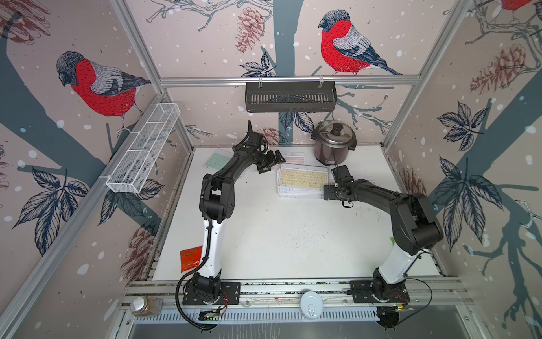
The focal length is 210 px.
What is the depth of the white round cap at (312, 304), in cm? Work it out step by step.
Real span ≈ 7.7 cm
Edges: (300, 304), (323, 304)
Span in pixels = 323 - 300 = 23 px
Distance = focal length * real span / span in pixels = 210 * 7.7 / 23 = 70.3 cm
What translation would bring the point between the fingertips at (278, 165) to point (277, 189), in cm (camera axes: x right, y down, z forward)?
-0.7, 12.2, -1.2
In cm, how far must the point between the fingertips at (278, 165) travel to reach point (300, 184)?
14.5
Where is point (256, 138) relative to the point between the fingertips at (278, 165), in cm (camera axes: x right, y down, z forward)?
-9.3, -11.2, -16.1
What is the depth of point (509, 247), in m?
0.590
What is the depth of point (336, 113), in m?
1.118
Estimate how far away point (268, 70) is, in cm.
94.4
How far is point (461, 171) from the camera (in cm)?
73.2
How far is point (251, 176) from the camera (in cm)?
110.5
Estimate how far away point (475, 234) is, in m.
0.692
